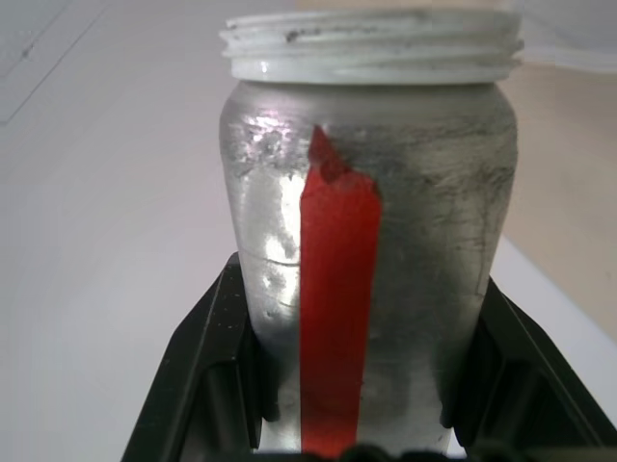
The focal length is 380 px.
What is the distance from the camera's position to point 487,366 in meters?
0.063

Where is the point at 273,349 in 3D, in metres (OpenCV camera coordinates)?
(-0.006, 0.020, 0.063)

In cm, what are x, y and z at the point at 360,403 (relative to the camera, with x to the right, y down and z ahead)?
(0.9, 2.9, 6.3)

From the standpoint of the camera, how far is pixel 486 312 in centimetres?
6.7

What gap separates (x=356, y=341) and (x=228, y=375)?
0.068ft

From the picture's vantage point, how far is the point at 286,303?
58 mm

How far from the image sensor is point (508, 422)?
63 mm

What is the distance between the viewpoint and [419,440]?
7.0 centimetres

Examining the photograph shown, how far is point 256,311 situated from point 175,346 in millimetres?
14

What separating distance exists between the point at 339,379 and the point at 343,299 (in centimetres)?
1.5

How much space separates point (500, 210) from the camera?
0.057 meters

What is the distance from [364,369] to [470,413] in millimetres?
25

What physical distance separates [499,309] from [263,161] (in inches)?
1.94

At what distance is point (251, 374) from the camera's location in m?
0.064

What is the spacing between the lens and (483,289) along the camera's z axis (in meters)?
0.061

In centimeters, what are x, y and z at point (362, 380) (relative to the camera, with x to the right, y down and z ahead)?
(0.9, 2.4, 6.1)

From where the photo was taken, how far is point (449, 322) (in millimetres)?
59
